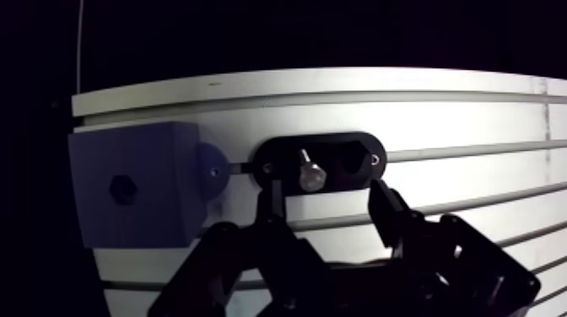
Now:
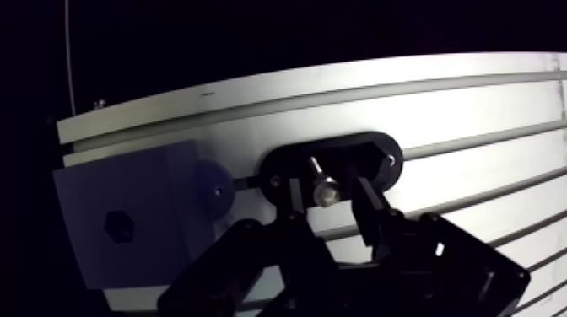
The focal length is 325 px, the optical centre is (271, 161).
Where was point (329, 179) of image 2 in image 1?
[315, 166]
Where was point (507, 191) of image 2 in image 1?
[487, 203]
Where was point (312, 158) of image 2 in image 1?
[302, 150]
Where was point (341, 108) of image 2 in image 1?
[334, 108]
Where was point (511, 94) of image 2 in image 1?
[497, 112]
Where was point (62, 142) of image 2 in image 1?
[75, 114]
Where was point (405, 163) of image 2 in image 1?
[389, 164]
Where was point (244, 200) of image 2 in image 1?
[236, 184]
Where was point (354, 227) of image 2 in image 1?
[341, 219]
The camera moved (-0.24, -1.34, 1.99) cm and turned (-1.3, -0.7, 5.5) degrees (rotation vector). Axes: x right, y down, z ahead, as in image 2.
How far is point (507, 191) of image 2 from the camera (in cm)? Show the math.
In image 1: (487, 203)
Lens distortion: too large to triangulate
Depth: about 24.2 cm
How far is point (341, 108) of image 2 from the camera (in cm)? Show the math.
In image 1: (334, 108)
Lens distortion: small
Corrected for the turn = (334, 108) rotated by (1.3, 0.7, -5.5) degrees = (333, 94)
Parallax in y = 94 - 108 = -14 px
Pixels from centre = 94 - 161 = -67 px
Depth = (focal length * move down - pixels from centre * move ahead) / parallax = (325 * (-1.34) - (-67) * 1.99) / (-14) = (-435.5 - (-133.33)) / (-14) = -302.17 / (-14) = 21.6 cm
